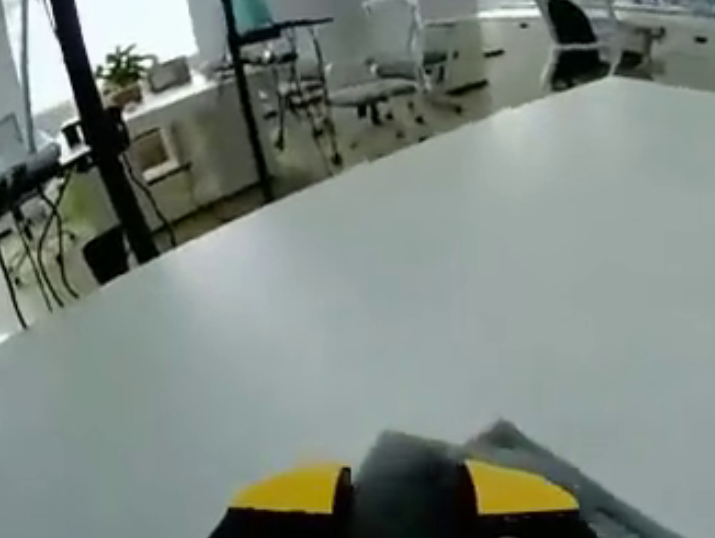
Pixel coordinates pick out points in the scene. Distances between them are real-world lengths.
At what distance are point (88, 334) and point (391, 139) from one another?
2845 millimetres

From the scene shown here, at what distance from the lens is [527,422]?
176 millimetres

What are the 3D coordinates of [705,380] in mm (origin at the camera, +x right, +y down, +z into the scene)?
(156, 52, 162)

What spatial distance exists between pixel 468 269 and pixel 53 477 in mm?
275

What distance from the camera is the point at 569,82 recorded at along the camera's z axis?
1767 mm

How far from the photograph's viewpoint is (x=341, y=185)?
1.456 feet

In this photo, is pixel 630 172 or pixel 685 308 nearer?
pixel 685 308

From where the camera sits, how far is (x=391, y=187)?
0.42 metres

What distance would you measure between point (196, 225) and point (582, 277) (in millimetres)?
2524

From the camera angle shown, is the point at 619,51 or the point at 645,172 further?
the point at 619,51

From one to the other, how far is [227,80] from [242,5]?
0.48 meters

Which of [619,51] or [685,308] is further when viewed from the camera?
[619,51]

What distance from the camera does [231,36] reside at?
4.462ft

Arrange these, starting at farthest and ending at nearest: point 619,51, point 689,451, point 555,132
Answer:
point 619,51 > point 555,132 > point 689,451

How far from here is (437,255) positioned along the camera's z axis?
0.989ft

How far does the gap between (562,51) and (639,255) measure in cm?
185.6

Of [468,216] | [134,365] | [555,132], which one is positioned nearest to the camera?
[134,365]

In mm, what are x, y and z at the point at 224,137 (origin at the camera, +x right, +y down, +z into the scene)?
(-777, -757, 2544)

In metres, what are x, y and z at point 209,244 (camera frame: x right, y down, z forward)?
(-0.130, -0.021, 0.392)

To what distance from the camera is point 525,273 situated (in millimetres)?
265

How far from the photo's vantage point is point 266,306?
29.3 centimetres

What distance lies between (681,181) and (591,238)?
0.14m

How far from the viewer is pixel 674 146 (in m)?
0.39
